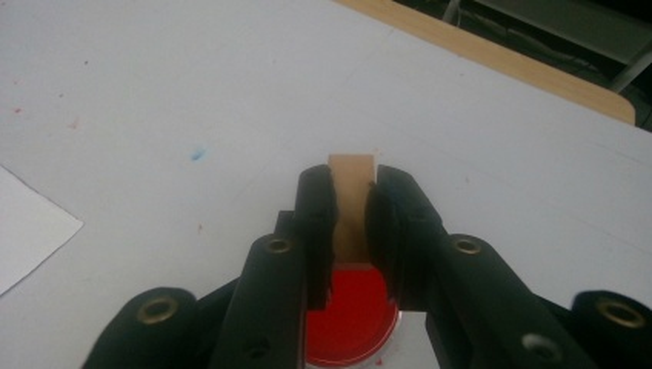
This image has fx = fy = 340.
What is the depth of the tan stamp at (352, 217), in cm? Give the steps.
Actual size ≈ 3.2 cm
Endpoints: (352, 154), (352, 263)
Apparent size = 263 - 154 = 109 px
Distance from the camera = focal length · actual size / apparent size = 340 · 3.2 / 109 = 10.0 cm
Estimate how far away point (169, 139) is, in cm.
24.8
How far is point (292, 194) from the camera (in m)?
0.234
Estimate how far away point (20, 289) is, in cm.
17.8
